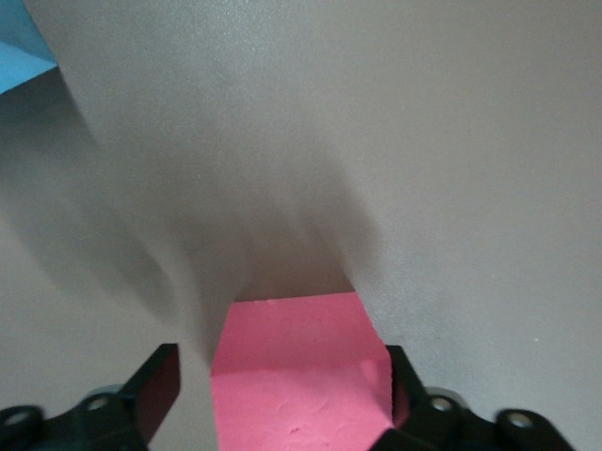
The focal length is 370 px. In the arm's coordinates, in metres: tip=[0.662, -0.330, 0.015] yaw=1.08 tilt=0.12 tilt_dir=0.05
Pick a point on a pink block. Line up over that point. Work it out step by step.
Pink block: at (302, 366)
Spot straight below the gripper: (281, 367)
Error right in the picture ≈ 0.007 m
Error up in the picture ≈ 0.025 m
Picture right, in the arm's axes = (cos(yaw), sin(yaw)) = (cos(1.08), sin(1.08)) = (0.471, 0.882)
Picture up, in the arm's axes = (-sin(yaw), cos(yaw)) = (-0.882, 0.471)
Move = error right * picture right + error up * picture up = 0.007 * (0.471, 0.882) + 0.025 * (-0.882, 0.471) = (-0.019, 0.018) m
Goal = tip + move = (0.662, -0.330) + (-0.019, 0.018) = (0.643, -0.312) m
Distance to move = sqrt((-0.019)^2 + 0.018^2) = 0.026 m
Lined up before the move (within 0.02 m)? 0.026 >= 0.02, so no
